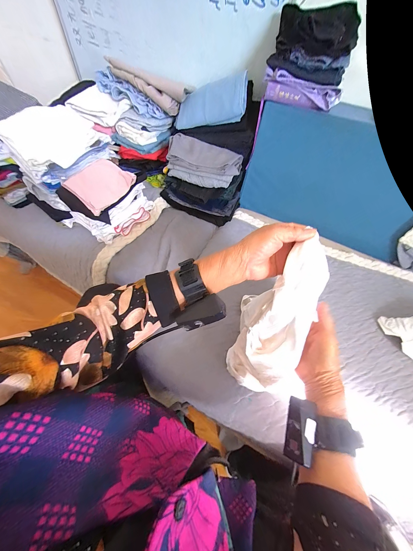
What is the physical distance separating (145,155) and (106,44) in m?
0.546

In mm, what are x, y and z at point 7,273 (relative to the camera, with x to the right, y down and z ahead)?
(-1066, -11, 1098)

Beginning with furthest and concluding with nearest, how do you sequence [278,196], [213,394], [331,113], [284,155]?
[278,196]
[284,155]
[331,113]
[213,394]

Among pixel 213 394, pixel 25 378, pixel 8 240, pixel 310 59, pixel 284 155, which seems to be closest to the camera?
pixel 25 378

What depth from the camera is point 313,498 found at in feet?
0.758

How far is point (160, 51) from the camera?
3.107 feet

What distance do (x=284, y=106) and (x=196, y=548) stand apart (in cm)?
87.5

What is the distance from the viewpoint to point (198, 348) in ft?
1.667

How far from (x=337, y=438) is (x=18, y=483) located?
325mm

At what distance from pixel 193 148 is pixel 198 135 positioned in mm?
95

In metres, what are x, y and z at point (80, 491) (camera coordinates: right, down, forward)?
(-0.107, 0.183, 0.176)

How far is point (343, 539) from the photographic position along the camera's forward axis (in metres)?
0.200

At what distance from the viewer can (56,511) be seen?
0.510ft

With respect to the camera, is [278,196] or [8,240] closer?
[278,196]

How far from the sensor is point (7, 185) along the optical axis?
709 mm

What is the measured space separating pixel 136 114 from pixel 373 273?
1020 mm

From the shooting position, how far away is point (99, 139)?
2.181 ft

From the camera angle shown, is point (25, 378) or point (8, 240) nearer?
point (25, 378)

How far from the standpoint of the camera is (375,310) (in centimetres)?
59.9

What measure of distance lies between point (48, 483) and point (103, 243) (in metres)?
0.608

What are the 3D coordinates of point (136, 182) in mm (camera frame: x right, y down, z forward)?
(-231, -304, 668)

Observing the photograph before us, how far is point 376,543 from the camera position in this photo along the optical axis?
0.654ft

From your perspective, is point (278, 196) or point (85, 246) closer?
point (85, 246)
